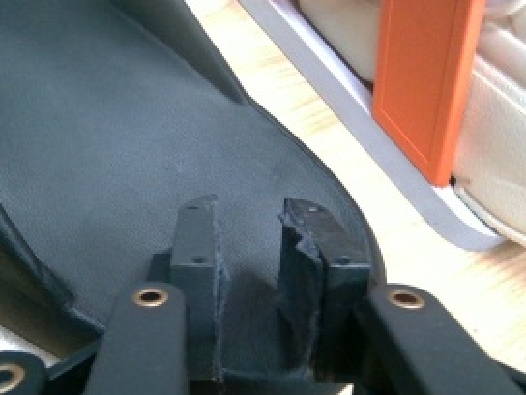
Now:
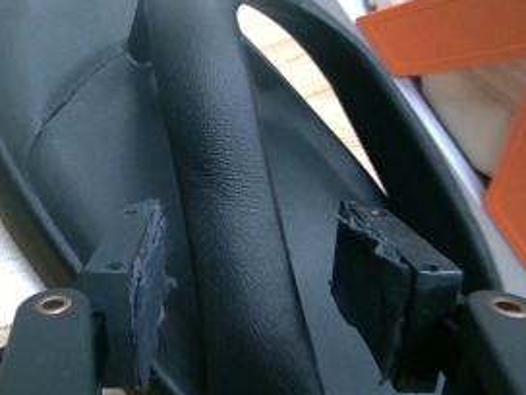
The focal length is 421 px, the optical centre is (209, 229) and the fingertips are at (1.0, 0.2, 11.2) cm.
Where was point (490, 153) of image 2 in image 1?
[370, 59]
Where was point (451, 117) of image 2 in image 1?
[329, 26]
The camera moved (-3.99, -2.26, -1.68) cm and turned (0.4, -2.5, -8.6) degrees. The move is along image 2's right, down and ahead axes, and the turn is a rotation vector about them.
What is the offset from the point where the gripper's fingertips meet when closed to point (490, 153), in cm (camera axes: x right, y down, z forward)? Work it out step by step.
In image 1: (370, 59)
Lens distortion: small
Without the rotation = (370, 59) rotated by (-0.4, 2.5, 8.6) degrees = (415, 87)
Shift in x = 415 - 490 = -75 px
Pixels from centre = 415 - 209 = 206 px
Depth = (focal length * move right - pixels from centre * move ahead) / shift = (421 * (-3.99) - 206 * (-1.68)) / (-75) = (-1679.79 - (-346.08)) / (-75) = -1333.71 / (-75) = 17.8 cm
Right of the camera = (x - centre x) * depth / focal length = (490 - 209) * 17.8 / 421 = 11.9 cm
Down from the camera = (y - centre y) * depth / focal length = (153 - 229) * 17.8 / 421 = -3.2 cm
Offset = (right, down, depth) - fingertips = (11.9, -3.2, 17.8) - (1.0, 0.2, 11.2) = (10.9, -3.4, 6.6) cm
Would closing now pinch that exact spot? no
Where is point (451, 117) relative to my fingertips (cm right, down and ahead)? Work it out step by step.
In image 1: (329, 26)
Lens distortion: small
Without the rotation = (329, 26) rotated by (-0.4, 2.5, 8.6) degrees = (378, 48)
Shift in x = 378 - 451 = -73 px
Pixels from centre = 378 - 209 = 169 px
Depth = (focal length * move right - pixels from centre * move ahead) / shift = (421 * (-3.99) - 169 * (-1.68)) / (-73) = (-1679.79 - (-283.92)) / (-73) = -1395.87 / (-73) = 19.1 cm
Right of the camera ≈ 11.1 cm
Down from the camera ≈ -5.1 cm
Offset = (right, down, depth) - fingertips = (11.1, -5.1, 19.1) - (1.0, 0.2, 11.2) = (10.1, -5.3, 7.9) cm
Would closing now pinch that exact spot? no
